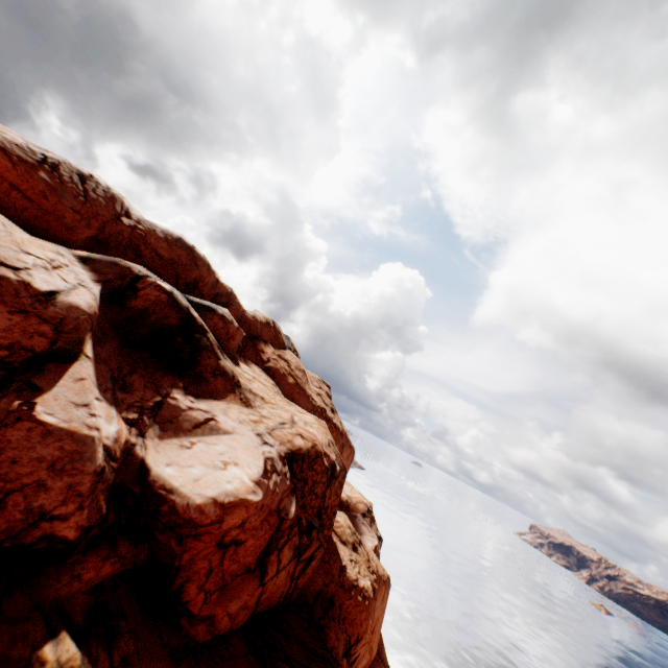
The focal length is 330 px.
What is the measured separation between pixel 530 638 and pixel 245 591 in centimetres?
8971

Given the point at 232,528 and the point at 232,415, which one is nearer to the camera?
the point at 232,528

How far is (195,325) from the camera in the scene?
21.2m

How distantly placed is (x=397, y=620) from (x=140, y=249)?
6371 cm

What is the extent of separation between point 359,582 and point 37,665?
66.1ft

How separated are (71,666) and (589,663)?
109275 millimetres

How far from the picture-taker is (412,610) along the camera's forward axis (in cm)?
5834

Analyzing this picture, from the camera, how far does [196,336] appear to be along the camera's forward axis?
20.7 metres

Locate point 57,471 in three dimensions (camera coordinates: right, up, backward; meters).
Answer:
(-8.81, -4.38, -10.66)

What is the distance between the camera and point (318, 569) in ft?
71.9

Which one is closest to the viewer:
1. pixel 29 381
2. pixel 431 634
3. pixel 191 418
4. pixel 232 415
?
pixel 29 381

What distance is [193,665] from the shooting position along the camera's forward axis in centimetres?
1200

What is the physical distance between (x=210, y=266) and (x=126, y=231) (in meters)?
6.26

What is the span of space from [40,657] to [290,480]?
35.6 feet

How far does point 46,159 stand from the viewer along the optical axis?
19.6m

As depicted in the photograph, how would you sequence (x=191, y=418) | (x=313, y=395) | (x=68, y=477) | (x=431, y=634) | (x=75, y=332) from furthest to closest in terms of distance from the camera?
(x=431, y=634) > (x=313, y=395) > (x=191, y=418) > (x=75, y=332) > (x=68, y=477)

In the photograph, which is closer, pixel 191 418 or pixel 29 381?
pixel 29 381

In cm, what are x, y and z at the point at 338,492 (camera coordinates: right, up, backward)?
(32, -1091, -2305)

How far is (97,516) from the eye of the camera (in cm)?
1129

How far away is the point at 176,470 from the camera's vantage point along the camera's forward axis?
1370cm

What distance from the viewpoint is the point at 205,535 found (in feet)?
41.1

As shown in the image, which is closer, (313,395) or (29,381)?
(29,381)

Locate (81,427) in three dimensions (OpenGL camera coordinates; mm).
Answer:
(-8638, -3201, -11445)
